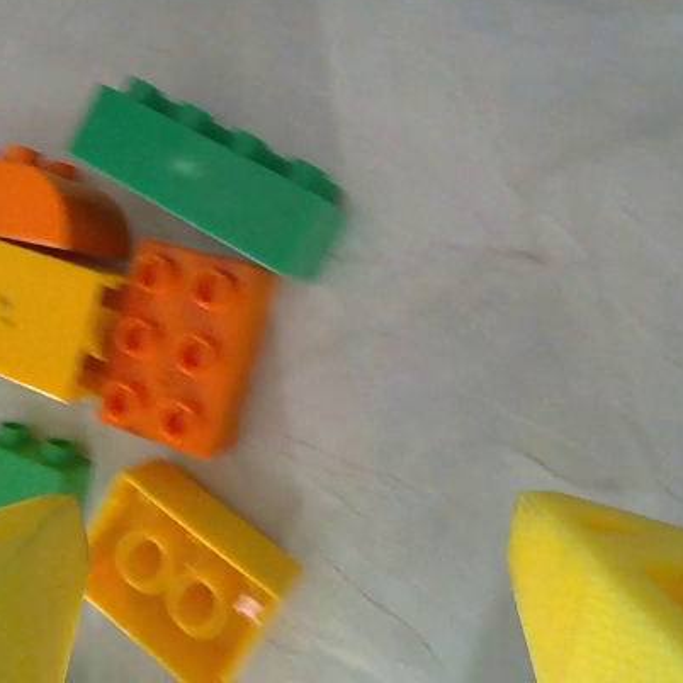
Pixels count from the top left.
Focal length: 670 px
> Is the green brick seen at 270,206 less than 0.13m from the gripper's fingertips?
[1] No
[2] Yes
[2] Yes
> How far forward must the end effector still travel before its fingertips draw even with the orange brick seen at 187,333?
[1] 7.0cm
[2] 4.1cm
[1] 7.0cm
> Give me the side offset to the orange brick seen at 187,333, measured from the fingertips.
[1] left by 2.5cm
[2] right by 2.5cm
[1] left by 2.5cm
